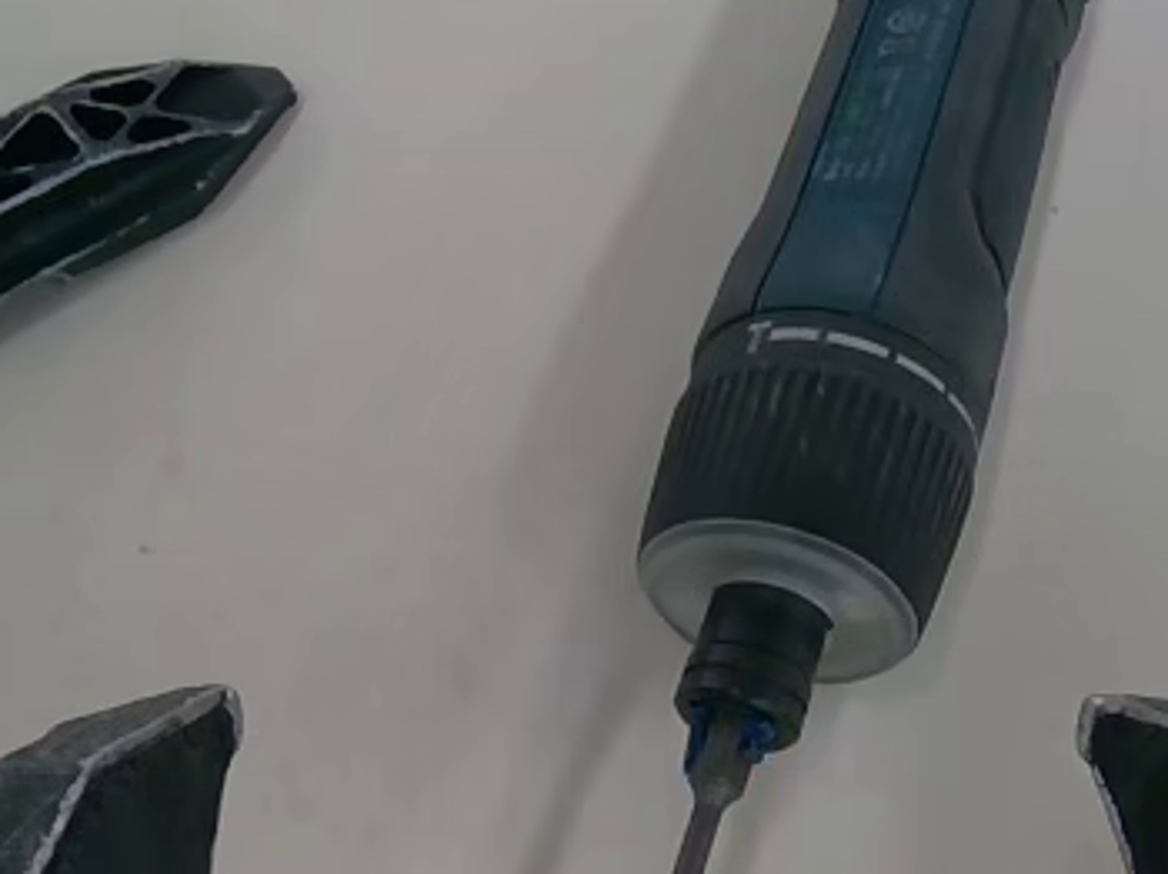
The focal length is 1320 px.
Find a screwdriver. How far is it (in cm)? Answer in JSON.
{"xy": [819, 465], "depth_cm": 13.7}
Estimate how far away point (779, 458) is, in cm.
13.7
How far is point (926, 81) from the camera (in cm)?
16.6
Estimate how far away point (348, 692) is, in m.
0.158
